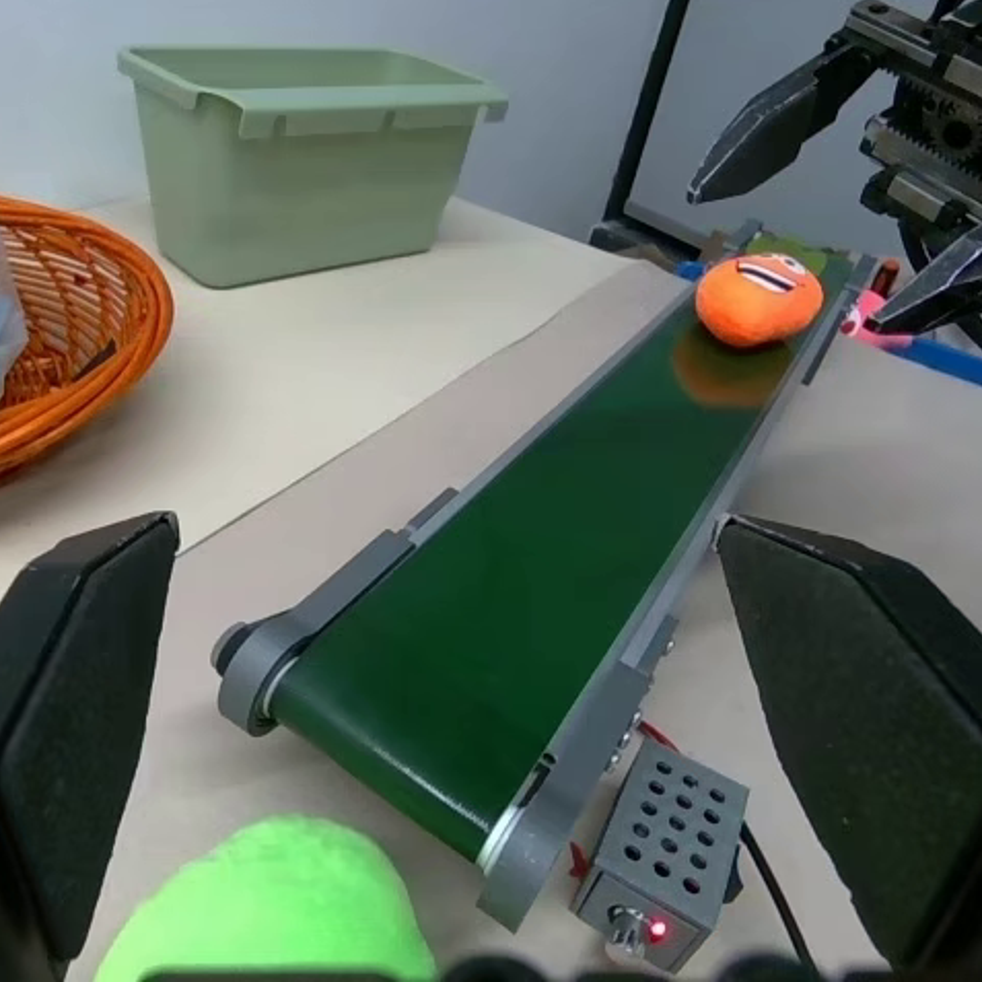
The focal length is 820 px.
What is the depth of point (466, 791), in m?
0.22
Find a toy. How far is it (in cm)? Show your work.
Position in the image: (758, 297)
Edges: (699, 312), (817, 283)
Size in the image = √((817 - 699)² + (312 - 283)²) = 122 px
Actual size ≈ 8.0 cm
Distance = focal length · actual size / size in the image = 820 · 8.0 / 122 = 53.8 cm
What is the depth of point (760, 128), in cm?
23.1
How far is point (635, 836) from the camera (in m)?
0.25
